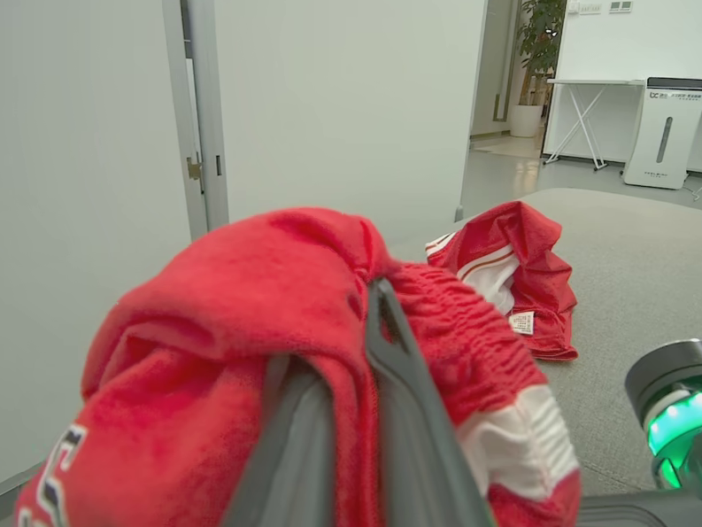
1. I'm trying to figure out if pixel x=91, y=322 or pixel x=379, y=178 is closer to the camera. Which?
Weighing pixel x=91, y=322 against pixel x=379, y=178 for camera distance, the nearer is pixel x=91, y=322.
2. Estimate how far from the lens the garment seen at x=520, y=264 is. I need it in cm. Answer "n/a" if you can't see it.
From the viewpoint of this photo, the garment seen at x=520, y=264 is 46.3 centimetres away.
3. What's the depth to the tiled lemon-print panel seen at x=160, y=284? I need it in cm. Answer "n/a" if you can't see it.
n/a
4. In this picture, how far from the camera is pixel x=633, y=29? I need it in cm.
From the viewpoint of this photo, pixel x=633, y=29 is 311.1 centimetres away.
